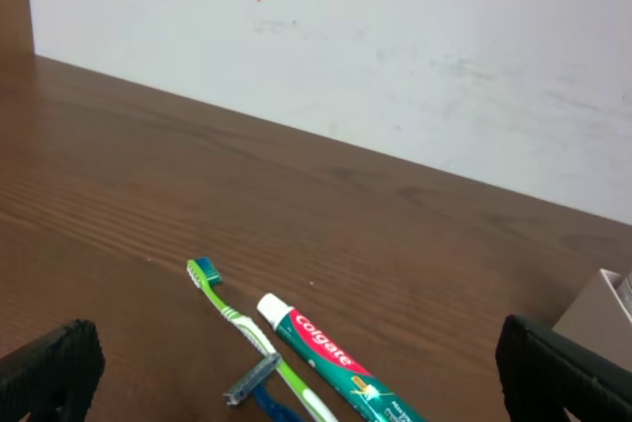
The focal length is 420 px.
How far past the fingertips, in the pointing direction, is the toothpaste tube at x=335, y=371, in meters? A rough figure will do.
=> That'd be 0.12 meters.
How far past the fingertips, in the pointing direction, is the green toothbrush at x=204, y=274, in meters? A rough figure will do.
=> That'd be 0.19 meters.
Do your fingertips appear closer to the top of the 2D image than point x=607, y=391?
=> Yes.
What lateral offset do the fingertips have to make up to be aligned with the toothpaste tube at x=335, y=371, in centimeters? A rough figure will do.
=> My estimate is 3 centimeters right.
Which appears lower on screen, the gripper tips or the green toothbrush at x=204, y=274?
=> The gripper tips are lower in the image.
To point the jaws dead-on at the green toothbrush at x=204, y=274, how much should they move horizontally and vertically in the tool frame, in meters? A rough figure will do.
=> It's 0.07 meters left and 0.13 meters down in the gripper's frame.
